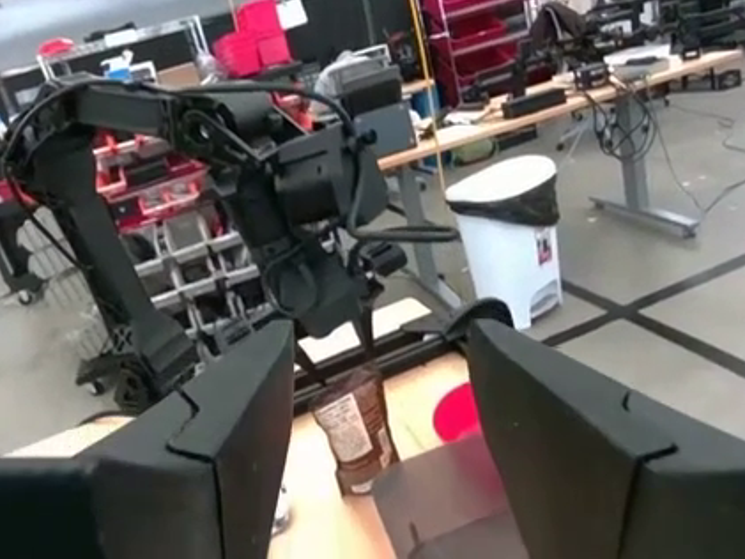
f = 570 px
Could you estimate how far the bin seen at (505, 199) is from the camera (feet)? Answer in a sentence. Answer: The bin seen at (505, 199) has a depth from the camera of 6.9 ft.
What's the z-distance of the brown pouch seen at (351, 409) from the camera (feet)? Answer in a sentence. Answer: As far as I can tell, the brown pouch seen at (351, 409) is 1.7 ft from the camera.
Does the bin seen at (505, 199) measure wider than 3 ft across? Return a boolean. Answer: False
